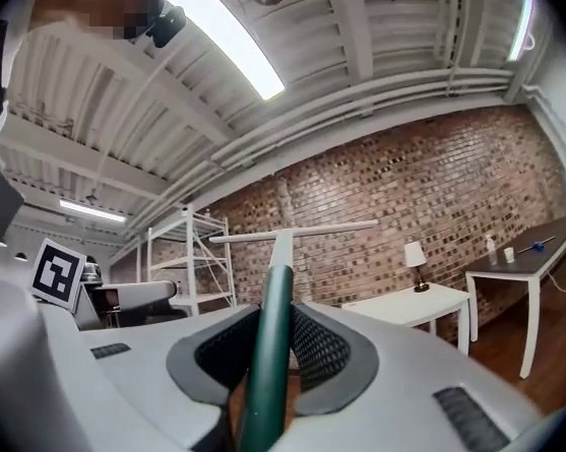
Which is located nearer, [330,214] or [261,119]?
[330,214]

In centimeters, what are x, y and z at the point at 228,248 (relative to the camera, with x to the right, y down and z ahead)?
(-68.7, 28.4, 184.9)

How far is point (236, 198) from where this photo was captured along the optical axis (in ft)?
6.669

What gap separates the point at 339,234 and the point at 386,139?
120.3cm

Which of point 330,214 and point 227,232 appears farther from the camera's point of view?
point 227,232

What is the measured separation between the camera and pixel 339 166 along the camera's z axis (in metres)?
1.554

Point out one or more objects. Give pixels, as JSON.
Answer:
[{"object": "green handle", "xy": [269, 356]}, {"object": "blade", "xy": [291, 230]}]

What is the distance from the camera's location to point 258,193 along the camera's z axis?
74.78 inches

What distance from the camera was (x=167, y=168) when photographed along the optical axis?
1.995 metres

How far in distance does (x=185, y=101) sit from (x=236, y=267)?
185.6 centimetres

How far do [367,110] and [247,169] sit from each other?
1.669 metres

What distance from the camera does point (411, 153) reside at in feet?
4.145

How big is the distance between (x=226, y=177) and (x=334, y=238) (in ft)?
5.903

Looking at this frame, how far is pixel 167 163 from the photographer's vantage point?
1.899 metres

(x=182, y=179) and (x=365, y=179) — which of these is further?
(x=182, y=179)

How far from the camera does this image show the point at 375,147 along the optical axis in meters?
1.432

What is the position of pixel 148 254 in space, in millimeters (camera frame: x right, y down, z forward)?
(-1794, 396, 1641)

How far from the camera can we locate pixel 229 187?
83.95 inches
